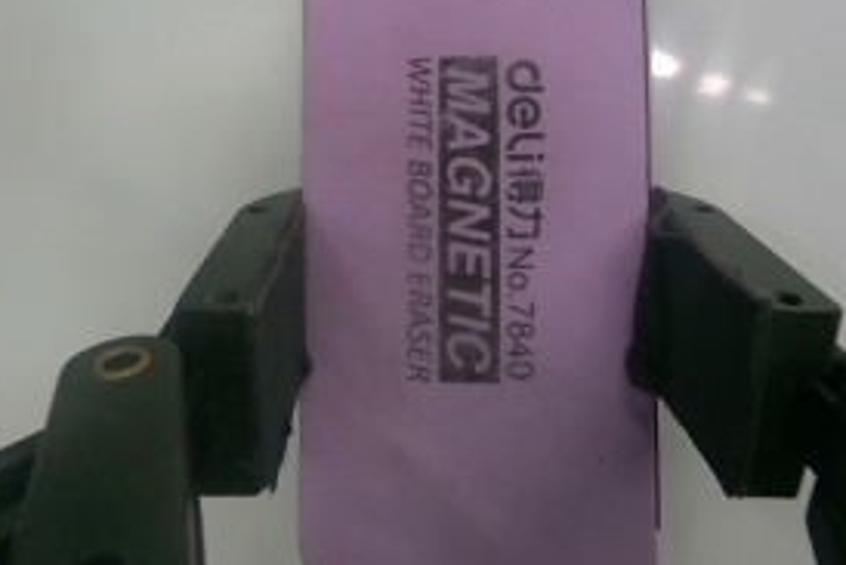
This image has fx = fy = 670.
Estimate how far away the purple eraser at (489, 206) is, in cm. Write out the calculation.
True size ≈ 4.5 cm
Edge pixels: (307, 206), (643, 206)
Apparent size = 643 − 307 = 336 px
Distance = focal length × true size ÷ apparent size = 670 × 4.5 ÷ 336 = 9.0 cm
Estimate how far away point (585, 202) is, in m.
0.09
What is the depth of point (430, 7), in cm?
9.0
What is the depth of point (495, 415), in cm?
9.0
